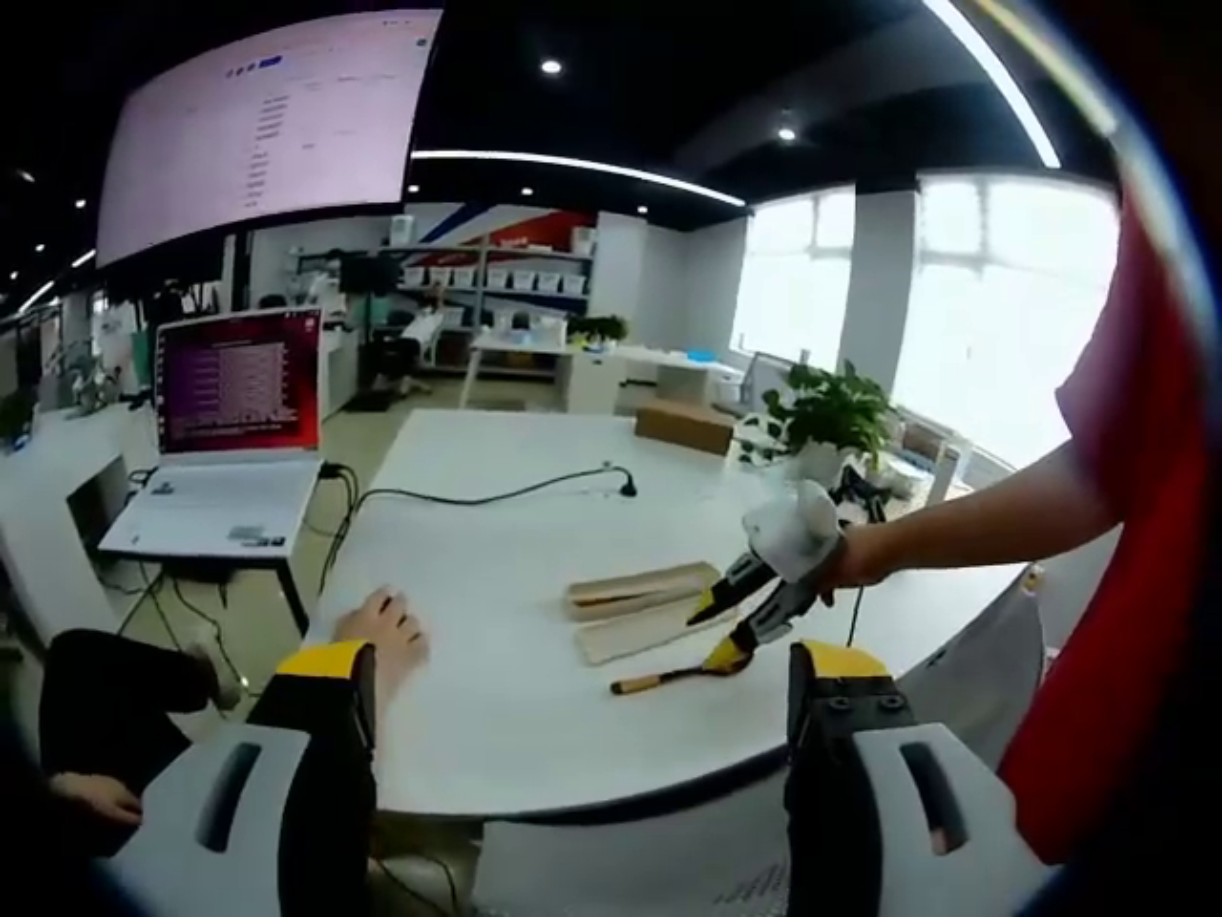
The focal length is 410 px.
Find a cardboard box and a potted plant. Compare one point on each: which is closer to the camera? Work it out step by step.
Cardboard box: pixel (669, 421), depth ≈ 121.0 cm
Potted plant: pixel (829, 419), depth ≈ 102.0 cm
Depths: 102.0 < 121.0
Closer to the camera: potted plant
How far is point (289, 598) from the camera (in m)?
0.68
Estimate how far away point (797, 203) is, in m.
3.25
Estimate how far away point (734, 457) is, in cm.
117.9
